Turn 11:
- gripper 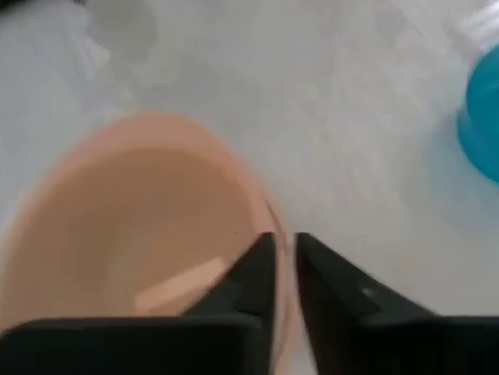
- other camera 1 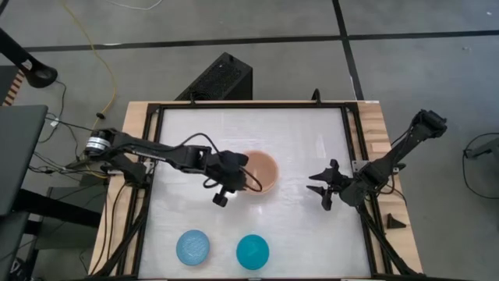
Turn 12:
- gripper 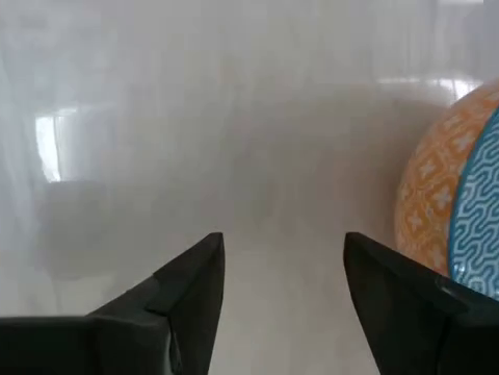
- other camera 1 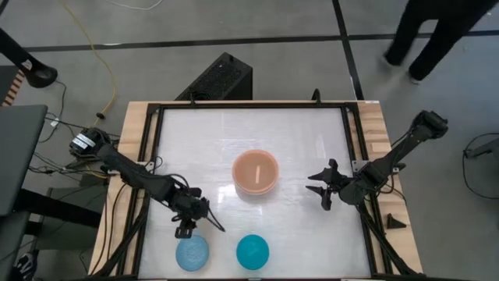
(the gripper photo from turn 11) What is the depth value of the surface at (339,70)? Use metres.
0.299 m.

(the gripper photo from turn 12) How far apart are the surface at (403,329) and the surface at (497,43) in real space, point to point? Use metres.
0.169 m.

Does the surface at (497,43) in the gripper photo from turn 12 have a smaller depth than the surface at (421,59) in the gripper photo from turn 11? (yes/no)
Yes.

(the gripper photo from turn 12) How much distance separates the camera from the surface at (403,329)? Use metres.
0.071 m.

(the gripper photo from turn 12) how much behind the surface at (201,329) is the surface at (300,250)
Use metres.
0.066 m.

